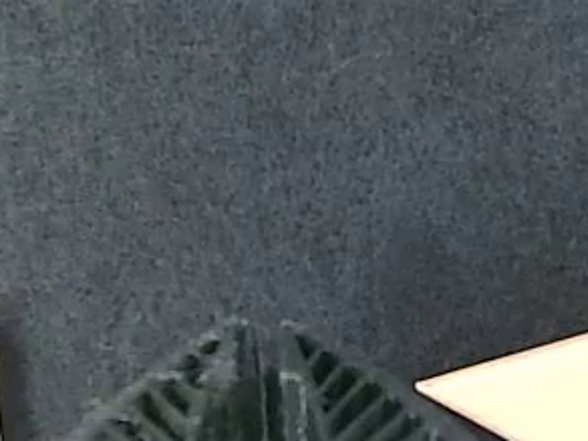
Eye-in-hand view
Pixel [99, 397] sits 0.160 meters from the camera.
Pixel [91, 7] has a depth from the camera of 0.171 meters.
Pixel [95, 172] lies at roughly 0.166 meters from the camera.
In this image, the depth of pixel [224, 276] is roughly 0.160 meters.
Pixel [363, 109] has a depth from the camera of 0.160 meters.
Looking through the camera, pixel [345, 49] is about 0.162 meters away.
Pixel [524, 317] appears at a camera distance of 0.151 meters.
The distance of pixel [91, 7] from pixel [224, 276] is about 0.056 meters.
